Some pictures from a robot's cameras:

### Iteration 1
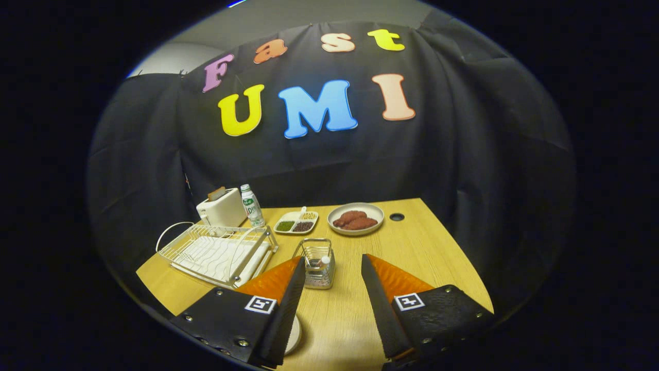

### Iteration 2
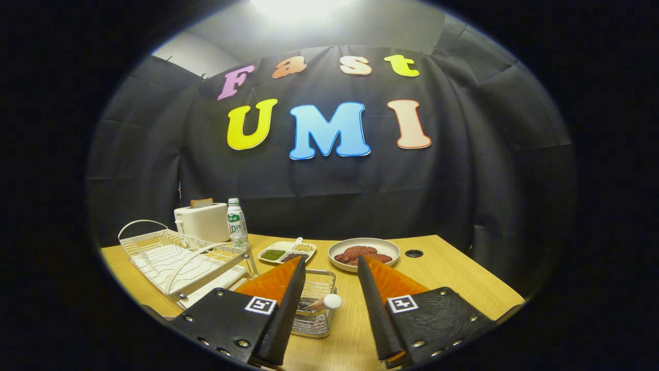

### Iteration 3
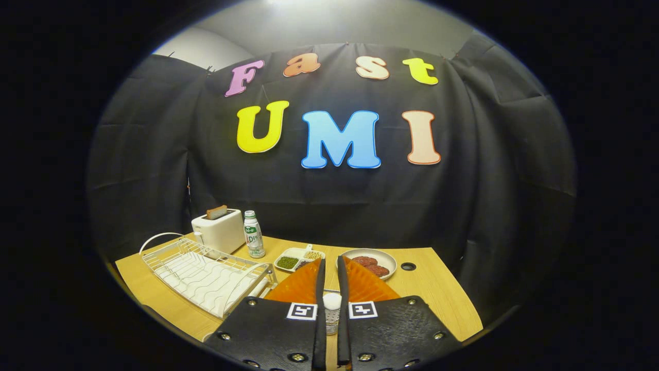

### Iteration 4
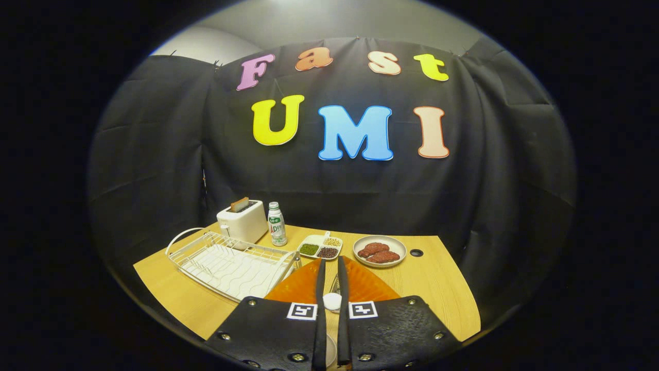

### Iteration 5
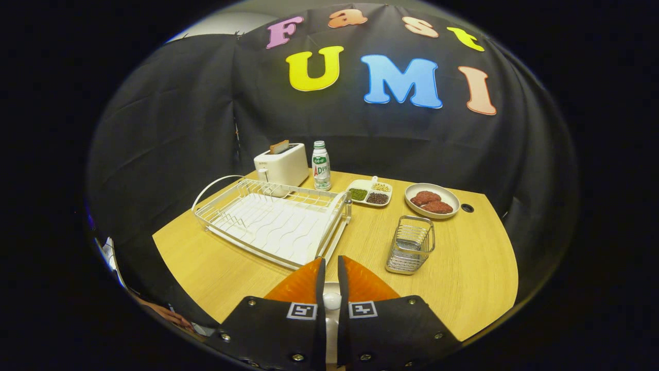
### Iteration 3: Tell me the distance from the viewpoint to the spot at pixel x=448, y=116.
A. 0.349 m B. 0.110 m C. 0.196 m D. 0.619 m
D.

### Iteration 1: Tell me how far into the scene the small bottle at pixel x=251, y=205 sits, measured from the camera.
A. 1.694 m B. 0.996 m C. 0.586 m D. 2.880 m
C.

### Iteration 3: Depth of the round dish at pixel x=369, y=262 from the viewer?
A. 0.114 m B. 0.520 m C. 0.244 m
B.

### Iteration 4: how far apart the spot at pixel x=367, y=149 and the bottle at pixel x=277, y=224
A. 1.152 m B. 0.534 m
B.

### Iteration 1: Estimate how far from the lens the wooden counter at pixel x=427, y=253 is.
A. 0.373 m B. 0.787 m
A.

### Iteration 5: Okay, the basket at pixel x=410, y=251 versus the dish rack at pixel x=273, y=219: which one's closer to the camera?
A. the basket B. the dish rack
A.

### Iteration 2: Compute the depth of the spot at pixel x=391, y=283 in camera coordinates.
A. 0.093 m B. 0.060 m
A.

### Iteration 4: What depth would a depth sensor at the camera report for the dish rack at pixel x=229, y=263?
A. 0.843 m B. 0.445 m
B.

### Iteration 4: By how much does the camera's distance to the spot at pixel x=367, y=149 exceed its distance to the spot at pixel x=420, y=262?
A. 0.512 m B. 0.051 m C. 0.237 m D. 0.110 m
C.

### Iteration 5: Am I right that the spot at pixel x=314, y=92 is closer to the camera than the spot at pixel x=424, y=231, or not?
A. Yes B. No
B.

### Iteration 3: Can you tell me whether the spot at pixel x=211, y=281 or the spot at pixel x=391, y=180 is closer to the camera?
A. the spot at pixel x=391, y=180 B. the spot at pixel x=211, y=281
B.

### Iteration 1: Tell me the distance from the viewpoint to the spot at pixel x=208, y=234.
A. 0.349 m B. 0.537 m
B.

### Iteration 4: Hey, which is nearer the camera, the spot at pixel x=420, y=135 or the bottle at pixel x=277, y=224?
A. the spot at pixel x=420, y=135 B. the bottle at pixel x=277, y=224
B.

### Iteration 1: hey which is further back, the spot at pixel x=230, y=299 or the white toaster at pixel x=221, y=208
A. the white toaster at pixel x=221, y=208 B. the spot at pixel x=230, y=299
A.

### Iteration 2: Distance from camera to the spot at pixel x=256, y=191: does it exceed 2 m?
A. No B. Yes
A.

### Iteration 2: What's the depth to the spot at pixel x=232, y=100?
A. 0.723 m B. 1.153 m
A.

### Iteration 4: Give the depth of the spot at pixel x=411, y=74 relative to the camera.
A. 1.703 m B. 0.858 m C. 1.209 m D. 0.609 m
D.

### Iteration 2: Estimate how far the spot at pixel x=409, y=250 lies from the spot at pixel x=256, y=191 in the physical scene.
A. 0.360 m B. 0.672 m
B.

